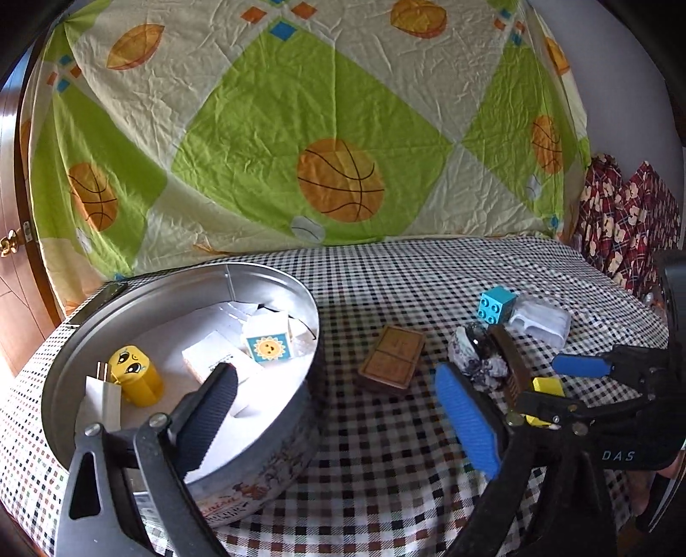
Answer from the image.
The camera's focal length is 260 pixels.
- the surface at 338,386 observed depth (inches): 8.2
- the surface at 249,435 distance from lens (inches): 6.3
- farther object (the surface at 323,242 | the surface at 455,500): surface at 323,242
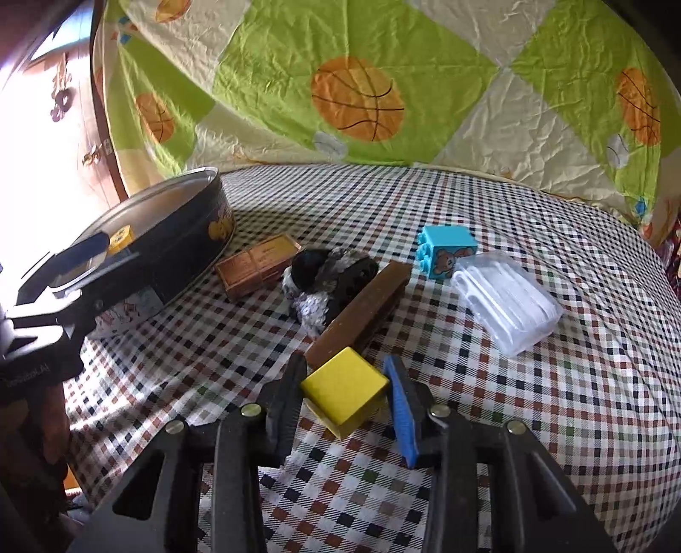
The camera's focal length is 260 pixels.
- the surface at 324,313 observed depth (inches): 5.7
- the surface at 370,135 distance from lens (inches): 15.1
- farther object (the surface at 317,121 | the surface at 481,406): surface at 317,121
